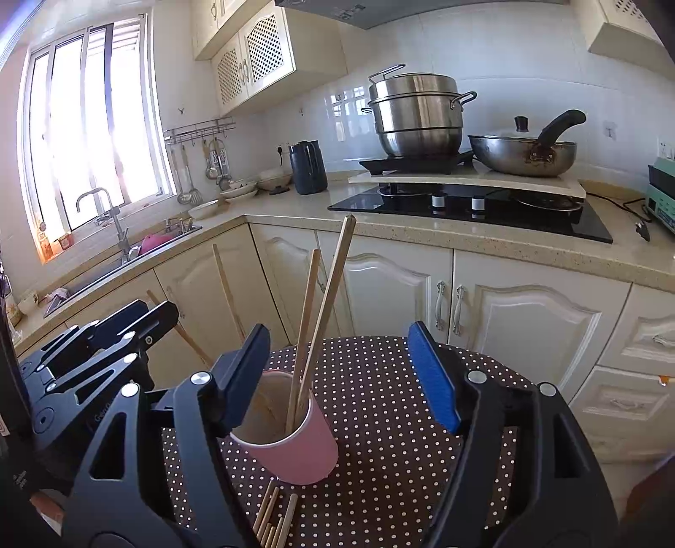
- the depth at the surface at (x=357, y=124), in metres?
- Approximately 1.160 metres.
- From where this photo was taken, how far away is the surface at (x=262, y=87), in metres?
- Depth: 0.987 metres.
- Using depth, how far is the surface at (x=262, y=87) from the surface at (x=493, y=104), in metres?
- roughly 1.001 metres
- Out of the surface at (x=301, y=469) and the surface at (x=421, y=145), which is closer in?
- The surface at (x=301, y=469) is nearer.
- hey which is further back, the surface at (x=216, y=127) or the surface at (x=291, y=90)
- The surface at (x=216, y=127) is deeper.
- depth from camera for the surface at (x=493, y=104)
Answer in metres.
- Close to 0.708 metres.
